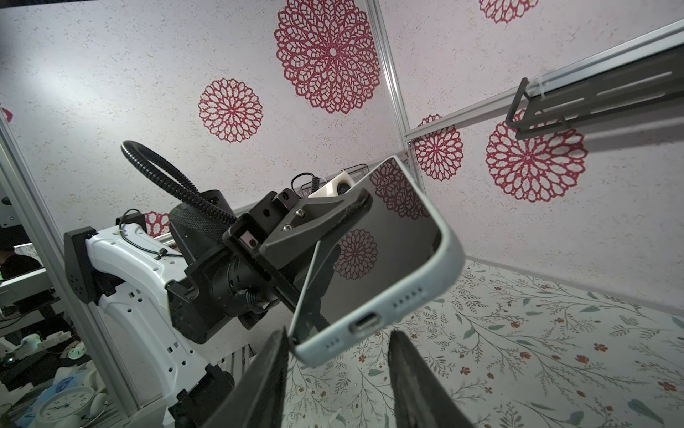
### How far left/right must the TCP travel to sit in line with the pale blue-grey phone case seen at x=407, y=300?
0.019 meters right

